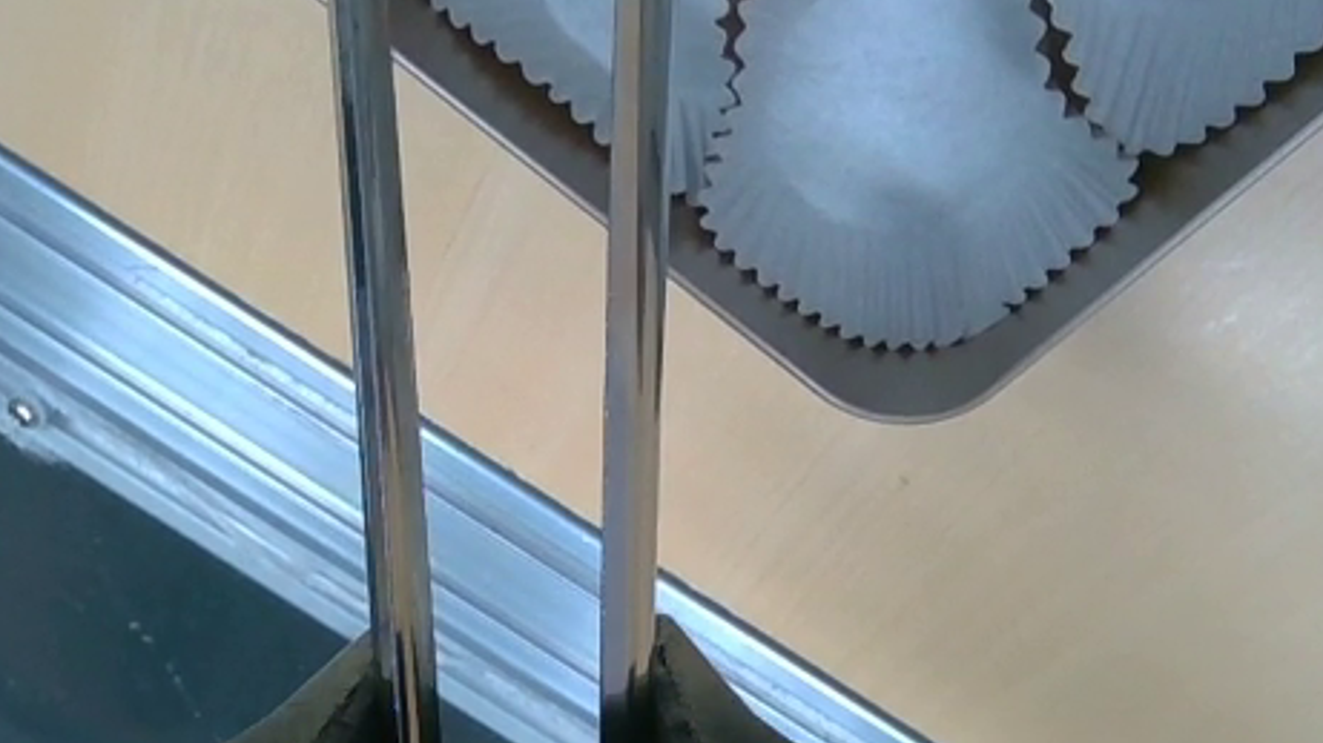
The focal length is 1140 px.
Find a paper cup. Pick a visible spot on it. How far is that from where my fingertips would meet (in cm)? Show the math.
Where the fingertips would meet: pixel (524, 643), depth: about 14.9 cm
Paper cup: pixel (899, 179), depth: about 21.1 cm
Forward = object depth - fingertip depth = 21.1 - 14.9 = 6.2 cm
Right of the fingertips: about 6.8 cm
Down from the fingertips: about -7.9 cm
Distance = sqrt(forward^2 + right^2 + down^2) = sqrt(6.2^2 + 6.8^2 + (-7.9)^2) = 12.1 cm
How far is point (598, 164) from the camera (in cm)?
19.5
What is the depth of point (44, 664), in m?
0.41
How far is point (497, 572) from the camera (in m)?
0.32
